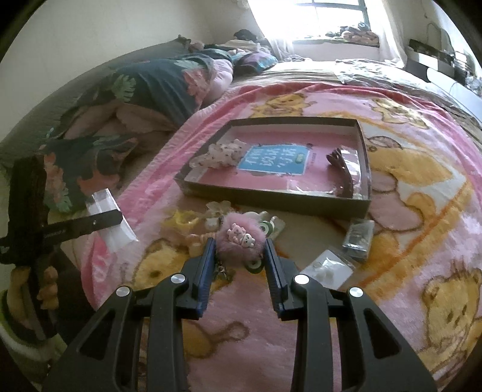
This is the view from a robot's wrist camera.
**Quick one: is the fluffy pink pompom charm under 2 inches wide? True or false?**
True.

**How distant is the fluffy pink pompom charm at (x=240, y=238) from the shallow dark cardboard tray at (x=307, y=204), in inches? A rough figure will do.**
Straight line: 5 inches.

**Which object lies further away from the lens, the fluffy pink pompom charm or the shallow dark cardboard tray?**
That's the shallow dark cardboard tray.

